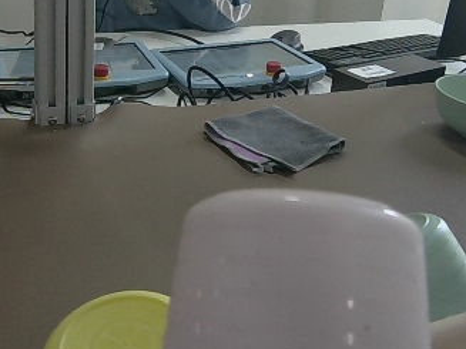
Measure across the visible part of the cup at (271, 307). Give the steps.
Real size ~ 5.3 cm
Edges: (171, 307), (426, 307)
Apparent size = 426 - 171 = 255 px
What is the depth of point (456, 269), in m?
0.294
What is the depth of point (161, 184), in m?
0.657
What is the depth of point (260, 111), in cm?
83.2
